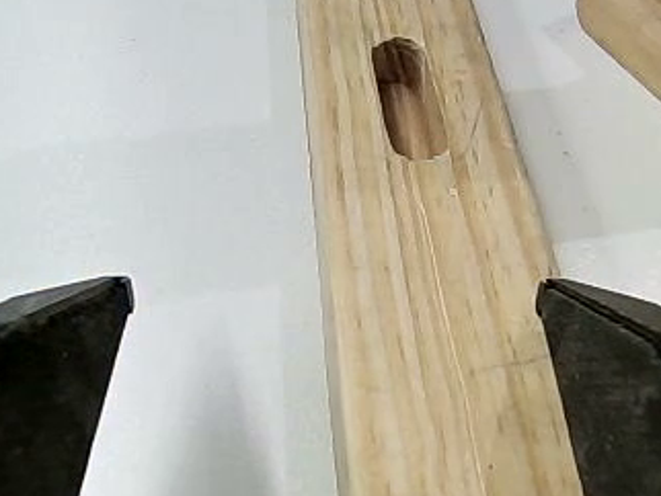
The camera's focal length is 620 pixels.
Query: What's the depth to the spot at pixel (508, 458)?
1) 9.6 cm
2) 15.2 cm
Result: 1
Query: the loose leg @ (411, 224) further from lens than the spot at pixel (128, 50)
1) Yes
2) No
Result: 2
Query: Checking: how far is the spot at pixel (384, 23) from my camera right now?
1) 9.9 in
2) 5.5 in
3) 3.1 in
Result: 2
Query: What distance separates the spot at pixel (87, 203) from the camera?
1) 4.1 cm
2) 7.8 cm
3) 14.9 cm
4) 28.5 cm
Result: 3
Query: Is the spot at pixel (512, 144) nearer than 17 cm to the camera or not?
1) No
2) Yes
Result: 2
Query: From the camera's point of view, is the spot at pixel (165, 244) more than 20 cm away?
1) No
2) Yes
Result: 1
